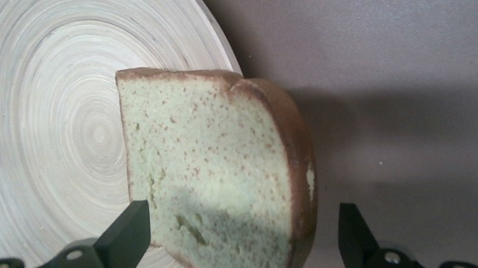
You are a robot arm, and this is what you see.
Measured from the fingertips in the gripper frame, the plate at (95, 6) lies 10.7 centimeters to the left, 11.3 centimeters up and 6.9 centimeters forward.
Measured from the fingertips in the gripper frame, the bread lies 1.1 centimeters to the left, 3.1 centimeters up and 1.1 centimeters back.
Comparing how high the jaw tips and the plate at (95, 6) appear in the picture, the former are lower.
